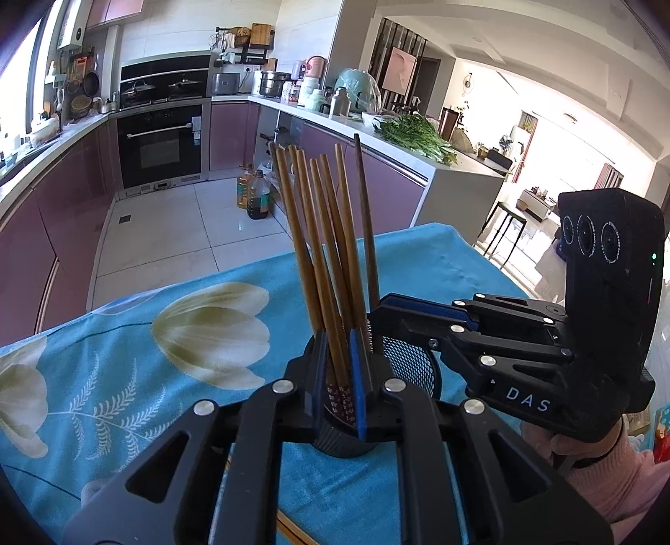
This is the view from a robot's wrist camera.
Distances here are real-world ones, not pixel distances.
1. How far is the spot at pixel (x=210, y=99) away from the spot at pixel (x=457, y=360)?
2309 mm
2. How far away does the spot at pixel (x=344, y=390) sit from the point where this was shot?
133 mm
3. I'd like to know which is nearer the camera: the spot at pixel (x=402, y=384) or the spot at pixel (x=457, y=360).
The spot at pixel (x=402, y=384)
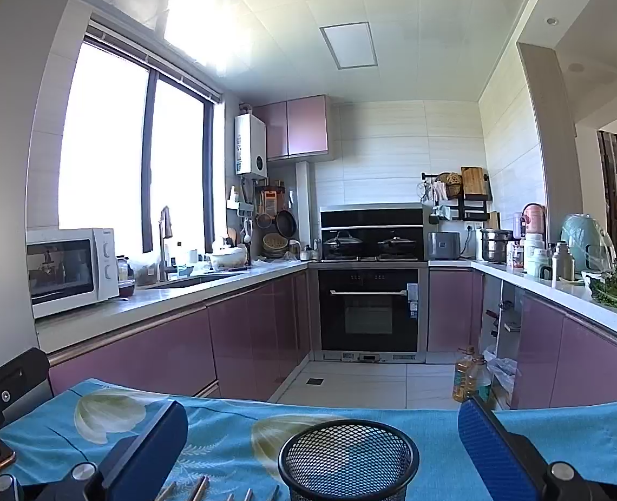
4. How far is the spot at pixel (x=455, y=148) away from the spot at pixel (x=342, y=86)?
1134 mm
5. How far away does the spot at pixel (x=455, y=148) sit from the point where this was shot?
2741 mm
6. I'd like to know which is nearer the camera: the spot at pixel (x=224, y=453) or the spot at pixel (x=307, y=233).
The spot at pixel (x=224, y=453)
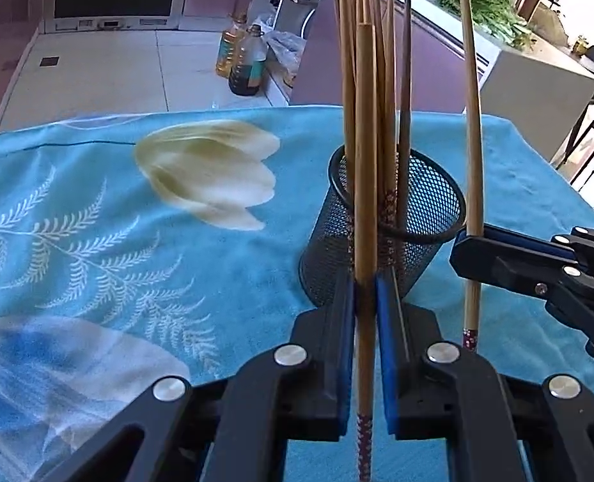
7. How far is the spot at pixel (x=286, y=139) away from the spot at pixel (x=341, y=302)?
293 mm
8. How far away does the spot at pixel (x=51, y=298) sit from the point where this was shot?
219 mm
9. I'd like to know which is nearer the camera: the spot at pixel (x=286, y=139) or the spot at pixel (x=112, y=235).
The spot at pixel (x=112, y=235)
